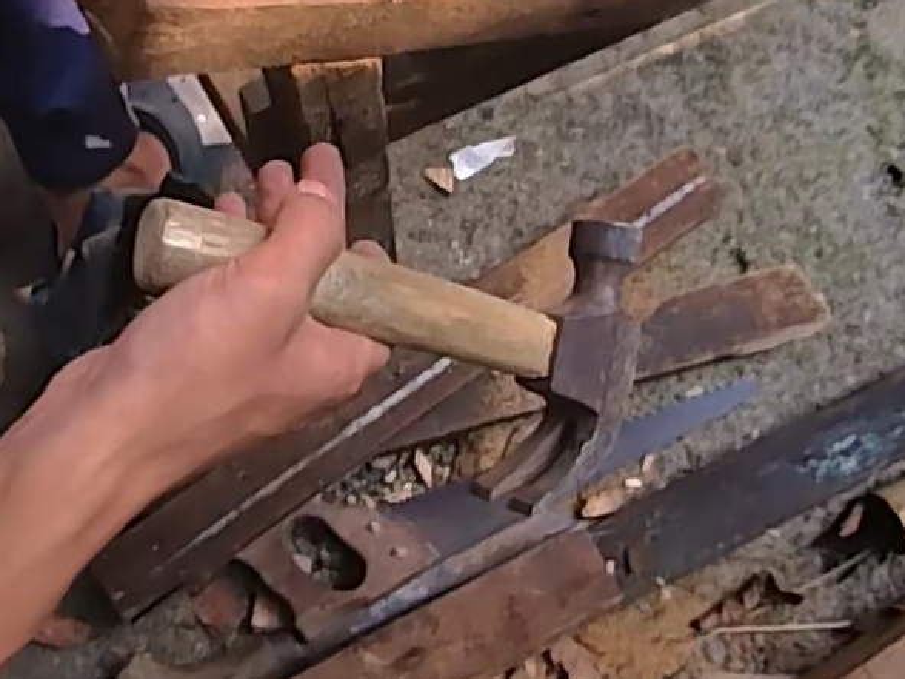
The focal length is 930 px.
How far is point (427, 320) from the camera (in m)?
0.319
